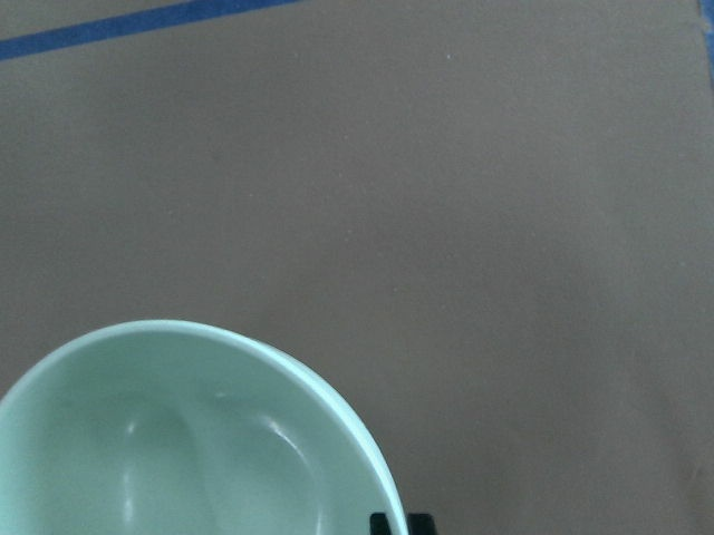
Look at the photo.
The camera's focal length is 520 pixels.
The spot at pixel [581, 376] and the spot at pixel [172, 83]: which of them is farther from the lens? Answer in a sentence.
Between the spot at pixel [581, 376] and the spot at pixel [172, 83], the one lying at greater depth is the spot at pixel [172, 83].
Work out how far the spot at pixel [558, 410] is from the camera's viewpoint. Answer in meters. A rough figure will do. Answer in a sentence.
The distance from the camera to the spot at pixel [558, 410] is 0.19m.
Using depth, how far is the spot at pixel [581, 376] from the spot at pixel [172, 83], in meters? A rough figure will do. Answer in a sentence.
Measured in 3D, the distance from the spot at pixel [581, 376] to the spot at pixel [172, 83] is 0.21m.
Guess how far the spot at pixel [341, 255] is from the lens. Answer in meters. A rough figure will do. Answer in a sentence.
As far as I can tell, the spot at pixel [341, 255] is 0.21m from the camera.
Find the distance between the spot at pixel [595, 361] and the spot at pixel [416, 163]. Answer in meters. A rough figure will do. Answer in a sentence.
Measured point to point, the spot at pixel [595, 361] and the spot at pixel [416, 163] are 0.10m apart.
Depth of the spot at pixel [595, 361] from the viewer, in meters? A rough figure will do. Answer in a sentence.
The z-distance from the camera to the spot at pixel [595, 361] is 0.19m.
Where along the depth axis is the spot at pixel [416, 163], counting from the camera, in meters? A rough figure will do. Answer in a sentence.
Measured from the camera, the spot at pixel [416, 163] is 0.21m away.
i need the depth for the spot at pixel [560, 25]
Answer in meters. A rough figure will do. Answer in a sentence.
Seen from the camera, the spot at pixel [560, 25] lies at a depth of 0.20m.
